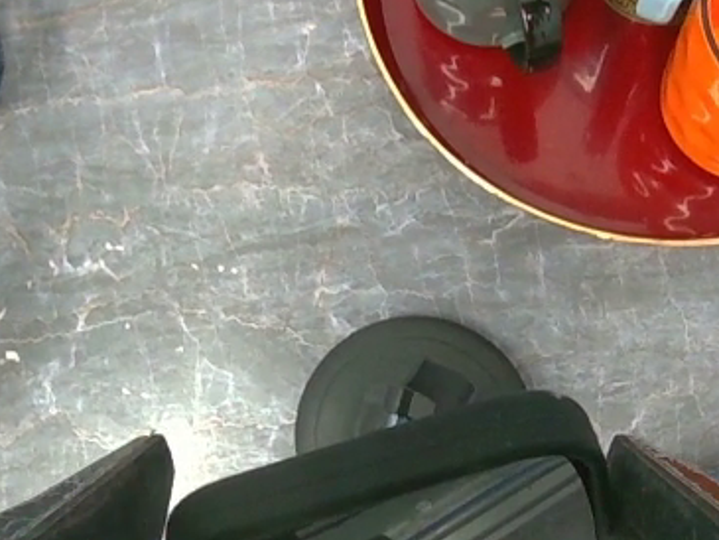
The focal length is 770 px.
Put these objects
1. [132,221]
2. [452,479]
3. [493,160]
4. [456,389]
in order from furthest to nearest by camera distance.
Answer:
[132,221] → [493,160] → [456,389] → [452,479]

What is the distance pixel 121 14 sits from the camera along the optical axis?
42.8cm

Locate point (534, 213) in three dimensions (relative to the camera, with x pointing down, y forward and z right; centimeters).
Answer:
(-2.7, 37.5, 8.5)

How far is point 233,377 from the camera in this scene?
0.379m

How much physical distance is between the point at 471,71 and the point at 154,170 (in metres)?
0.168

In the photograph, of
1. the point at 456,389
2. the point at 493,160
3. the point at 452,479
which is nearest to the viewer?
the point at 452,479

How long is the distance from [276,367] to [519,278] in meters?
0.125

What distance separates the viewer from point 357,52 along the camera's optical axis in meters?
0.405

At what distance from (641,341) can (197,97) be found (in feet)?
0.834

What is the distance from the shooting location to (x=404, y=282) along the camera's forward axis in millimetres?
377

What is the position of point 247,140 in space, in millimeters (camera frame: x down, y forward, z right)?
(-65, 404, -57)

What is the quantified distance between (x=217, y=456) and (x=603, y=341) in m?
0.194

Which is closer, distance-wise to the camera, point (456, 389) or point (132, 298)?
point (456, 389)

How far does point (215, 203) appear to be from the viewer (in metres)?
0.399

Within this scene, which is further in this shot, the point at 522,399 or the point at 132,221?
the point at 132,221

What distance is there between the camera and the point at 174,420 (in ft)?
1.244

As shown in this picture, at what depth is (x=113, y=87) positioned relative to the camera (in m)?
0.420

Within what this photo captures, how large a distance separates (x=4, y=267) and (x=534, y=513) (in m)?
0.356

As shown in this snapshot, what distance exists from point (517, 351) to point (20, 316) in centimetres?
25.2

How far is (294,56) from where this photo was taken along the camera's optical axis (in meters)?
0.410

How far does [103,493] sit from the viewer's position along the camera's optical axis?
0.116 meters

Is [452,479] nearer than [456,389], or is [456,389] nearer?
[452,479]

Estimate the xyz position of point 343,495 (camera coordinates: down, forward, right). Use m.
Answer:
(0.034, 0.113, -0.002)
